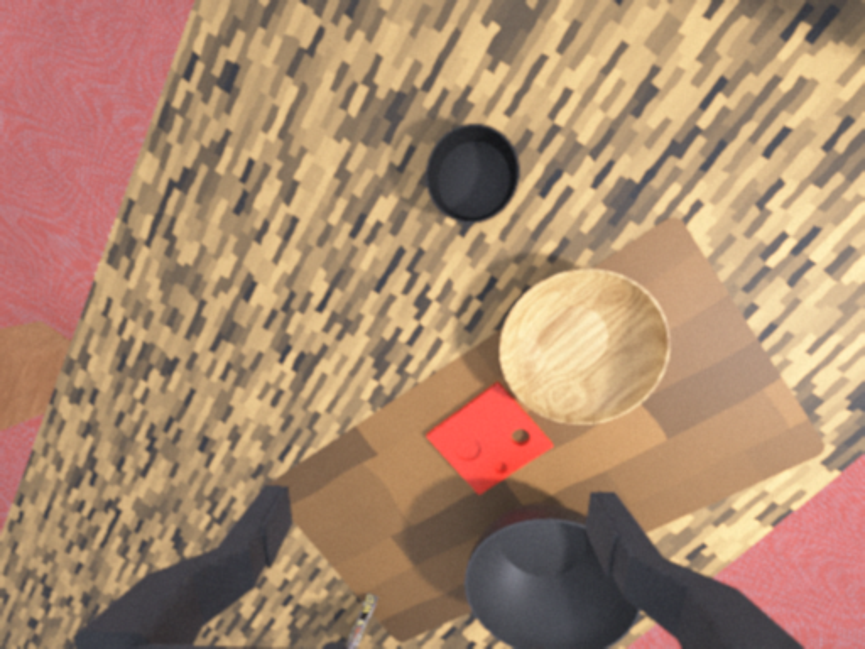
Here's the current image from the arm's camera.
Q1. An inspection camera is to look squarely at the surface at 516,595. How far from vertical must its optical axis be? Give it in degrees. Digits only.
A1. 53

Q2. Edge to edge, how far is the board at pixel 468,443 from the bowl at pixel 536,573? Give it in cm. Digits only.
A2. 3.0

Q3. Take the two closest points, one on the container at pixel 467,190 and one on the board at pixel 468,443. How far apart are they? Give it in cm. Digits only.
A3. 17.2

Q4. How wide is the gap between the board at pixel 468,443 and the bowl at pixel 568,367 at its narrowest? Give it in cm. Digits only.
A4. 2.9

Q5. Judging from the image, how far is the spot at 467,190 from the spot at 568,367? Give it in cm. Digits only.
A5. 21.2

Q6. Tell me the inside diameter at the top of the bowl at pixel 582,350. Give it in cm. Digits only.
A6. 14.8

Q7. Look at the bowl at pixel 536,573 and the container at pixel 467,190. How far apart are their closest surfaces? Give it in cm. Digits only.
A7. 29.2

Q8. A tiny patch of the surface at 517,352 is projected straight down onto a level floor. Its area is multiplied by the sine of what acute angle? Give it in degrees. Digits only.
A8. 49

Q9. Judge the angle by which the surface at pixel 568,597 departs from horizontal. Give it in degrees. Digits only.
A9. 52

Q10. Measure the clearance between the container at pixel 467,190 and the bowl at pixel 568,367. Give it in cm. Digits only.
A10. 7.3

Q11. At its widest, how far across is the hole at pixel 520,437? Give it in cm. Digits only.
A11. 2.2

